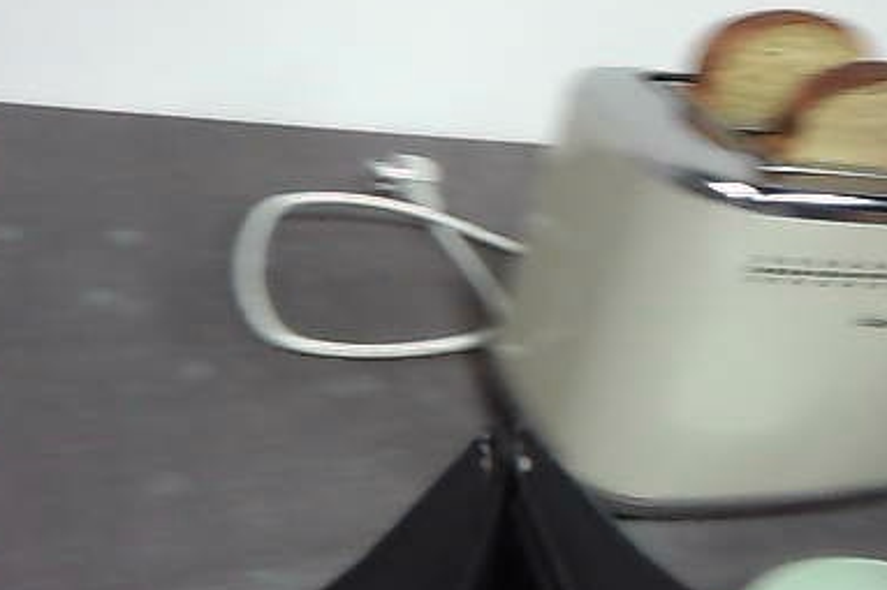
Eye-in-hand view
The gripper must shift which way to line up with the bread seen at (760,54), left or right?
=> right
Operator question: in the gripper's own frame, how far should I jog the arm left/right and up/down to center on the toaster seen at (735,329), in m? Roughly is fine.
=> right: 0.10 metres, then down: 0.11 metres
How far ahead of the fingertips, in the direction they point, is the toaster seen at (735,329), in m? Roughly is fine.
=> about 0.29 metres
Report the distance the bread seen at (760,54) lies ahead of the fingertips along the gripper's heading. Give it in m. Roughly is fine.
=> about 0.39 metres
